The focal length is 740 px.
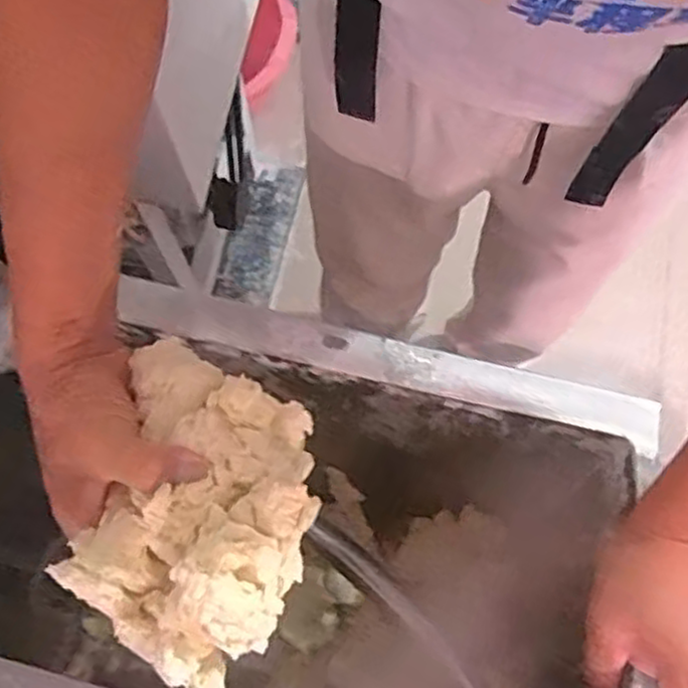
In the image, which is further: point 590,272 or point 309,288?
point 309,288

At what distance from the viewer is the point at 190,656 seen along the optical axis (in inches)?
14.91

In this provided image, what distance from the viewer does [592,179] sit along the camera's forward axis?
1.806 feet

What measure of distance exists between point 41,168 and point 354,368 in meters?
0.271

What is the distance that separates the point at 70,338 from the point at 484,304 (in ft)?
2.040

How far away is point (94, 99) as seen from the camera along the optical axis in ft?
1.299

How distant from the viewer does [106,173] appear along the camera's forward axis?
1.366ft

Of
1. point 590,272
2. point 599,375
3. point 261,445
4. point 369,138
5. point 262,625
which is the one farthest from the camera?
point 599,375

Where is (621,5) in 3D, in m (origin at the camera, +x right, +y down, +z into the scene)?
(0.111, -0.136, 0.289)

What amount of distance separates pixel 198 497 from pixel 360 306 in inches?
28.10

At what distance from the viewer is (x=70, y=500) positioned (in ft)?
1.398

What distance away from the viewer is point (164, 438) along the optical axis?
0.416 m

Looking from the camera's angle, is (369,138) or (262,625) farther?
(369,138)

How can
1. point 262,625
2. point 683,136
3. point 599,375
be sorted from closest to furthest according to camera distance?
point 262,625 < point 683,136 < point 599,375

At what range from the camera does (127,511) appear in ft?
1.336

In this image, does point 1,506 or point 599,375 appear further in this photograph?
point 599,375

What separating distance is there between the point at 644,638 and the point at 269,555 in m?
0.238

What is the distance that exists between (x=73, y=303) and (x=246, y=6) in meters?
0.636

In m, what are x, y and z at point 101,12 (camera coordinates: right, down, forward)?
(-0.125, -0.171, 0.380)

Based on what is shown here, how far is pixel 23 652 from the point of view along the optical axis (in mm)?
817

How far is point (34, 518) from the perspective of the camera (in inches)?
33.61

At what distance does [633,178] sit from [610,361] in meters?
0.951

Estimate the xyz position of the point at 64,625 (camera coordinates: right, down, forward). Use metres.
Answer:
(-0.316, 0.318, 0.871)
